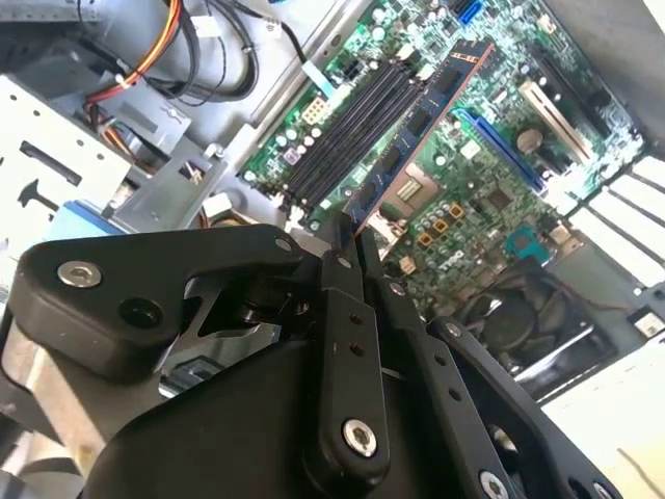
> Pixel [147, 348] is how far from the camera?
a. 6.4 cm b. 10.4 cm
a
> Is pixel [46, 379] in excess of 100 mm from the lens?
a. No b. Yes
a
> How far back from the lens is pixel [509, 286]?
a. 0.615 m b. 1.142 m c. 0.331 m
c
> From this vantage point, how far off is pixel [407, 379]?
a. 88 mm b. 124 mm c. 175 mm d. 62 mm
a
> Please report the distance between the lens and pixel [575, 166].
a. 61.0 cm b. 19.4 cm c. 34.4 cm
c
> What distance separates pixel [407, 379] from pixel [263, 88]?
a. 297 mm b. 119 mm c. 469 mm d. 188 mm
a
